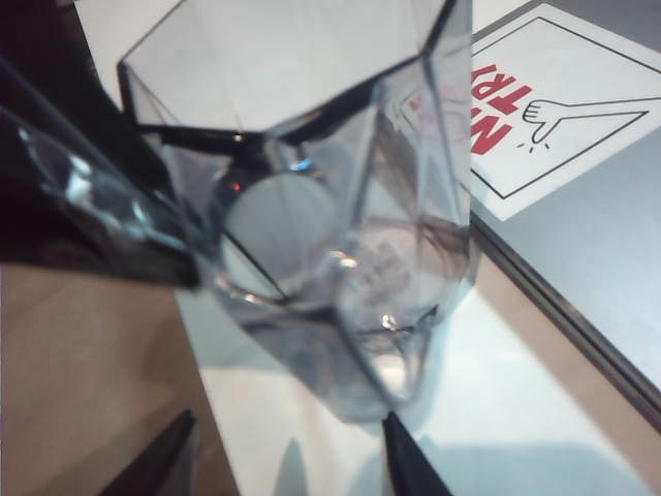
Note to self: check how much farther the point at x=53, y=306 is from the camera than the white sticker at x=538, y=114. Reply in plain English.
The gap is 48.6 in.
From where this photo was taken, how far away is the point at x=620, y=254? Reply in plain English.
5.4 in, roughly.
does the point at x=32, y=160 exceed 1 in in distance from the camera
Yep.
